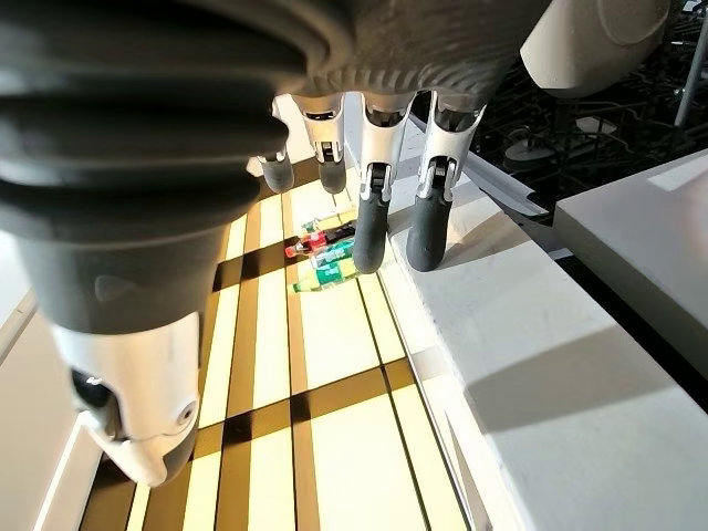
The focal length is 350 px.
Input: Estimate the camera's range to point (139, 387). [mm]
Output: Approximately 69 mm.
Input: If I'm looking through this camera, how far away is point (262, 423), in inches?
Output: Approximately 30.5 in.
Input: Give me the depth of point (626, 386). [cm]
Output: Approximately 9.6 cm.
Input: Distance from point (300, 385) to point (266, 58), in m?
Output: Approximately 0.779 m.
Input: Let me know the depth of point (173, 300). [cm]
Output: Approximately 6.4 cm.
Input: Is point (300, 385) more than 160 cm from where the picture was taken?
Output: No.
